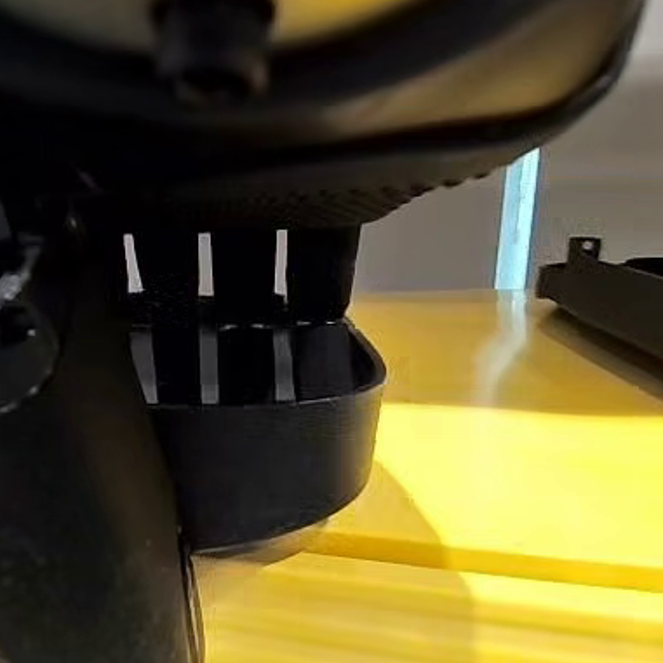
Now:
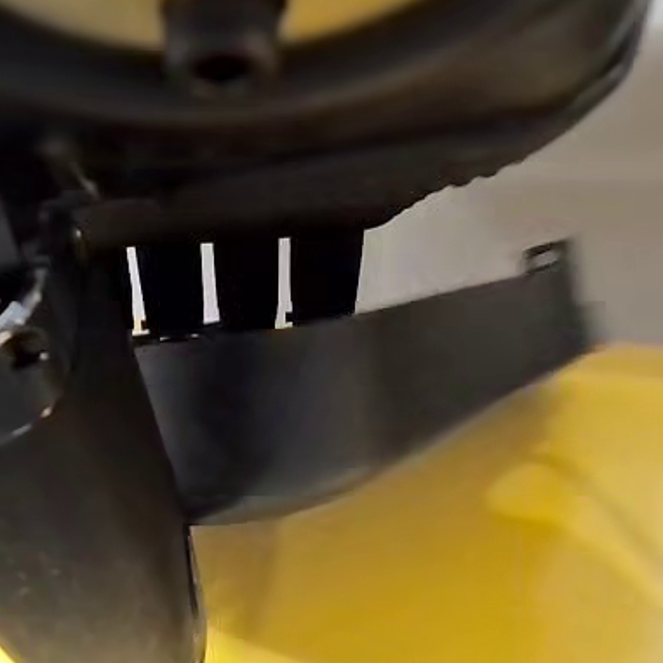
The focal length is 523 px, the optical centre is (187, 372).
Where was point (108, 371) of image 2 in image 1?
on the gripper
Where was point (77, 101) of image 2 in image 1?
on the gripper
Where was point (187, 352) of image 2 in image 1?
moved
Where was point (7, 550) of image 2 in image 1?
on the gripper
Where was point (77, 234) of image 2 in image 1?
on the gripper
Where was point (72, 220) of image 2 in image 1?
on the gripper
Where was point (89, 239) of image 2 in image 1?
on the gripper
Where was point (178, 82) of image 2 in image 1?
on the gripper
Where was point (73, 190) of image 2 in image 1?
on the gripper
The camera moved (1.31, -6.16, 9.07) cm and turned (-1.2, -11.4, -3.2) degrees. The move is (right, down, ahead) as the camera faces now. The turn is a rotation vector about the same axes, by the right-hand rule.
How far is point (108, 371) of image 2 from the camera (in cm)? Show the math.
Match in image 1: it moves with the camera, so can't triangulate
Estimated depth ≈ 6.4 cm
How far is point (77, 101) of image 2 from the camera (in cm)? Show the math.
Match in image 1: it moves with the camera, so can't triangulate
Estimated depth ≈ 5.1 cm
